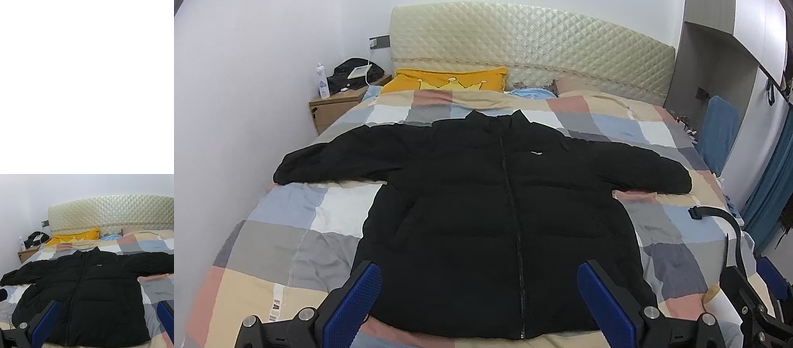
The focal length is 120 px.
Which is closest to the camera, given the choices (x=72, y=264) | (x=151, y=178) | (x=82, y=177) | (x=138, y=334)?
(x=138, y=334)

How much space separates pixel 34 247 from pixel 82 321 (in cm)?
138.0

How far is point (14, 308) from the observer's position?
0.516 m

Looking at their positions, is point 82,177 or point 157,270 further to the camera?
point 82,177

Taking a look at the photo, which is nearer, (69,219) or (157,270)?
(157,270)

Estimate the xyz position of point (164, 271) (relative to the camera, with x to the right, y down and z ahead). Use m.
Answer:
(0.441, 0.054, 0.549)

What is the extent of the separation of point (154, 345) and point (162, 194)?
157.3 cm

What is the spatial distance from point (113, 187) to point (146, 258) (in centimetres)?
108.1

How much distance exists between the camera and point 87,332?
31.4 centimetres

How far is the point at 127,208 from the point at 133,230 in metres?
0.285

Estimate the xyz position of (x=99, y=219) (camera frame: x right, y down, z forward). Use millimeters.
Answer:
(143, -512, 1347)

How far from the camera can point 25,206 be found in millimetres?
1574

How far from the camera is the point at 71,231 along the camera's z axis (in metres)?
1.495

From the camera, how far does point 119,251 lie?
919 millimetres

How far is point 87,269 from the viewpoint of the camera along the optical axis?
0.688 meters

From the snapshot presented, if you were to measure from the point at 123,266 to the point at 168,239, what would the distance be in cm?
66.3

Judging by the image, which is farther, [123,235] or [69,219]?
[69,219]

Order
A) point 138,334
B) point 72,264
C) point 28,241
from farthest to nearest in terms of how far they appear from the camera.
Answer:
1. point 28,241
2. point 72,264
3. point 138,334

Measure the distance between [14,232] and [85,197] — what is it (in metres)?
1.127

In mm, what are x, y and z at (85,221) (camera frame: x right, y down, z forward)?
(-35, -502, 1397)

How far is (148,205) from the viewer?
43.42 inches

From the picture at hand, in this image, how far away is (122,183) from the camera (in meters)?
1.148

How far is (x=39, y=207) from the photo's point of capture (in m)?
1.571
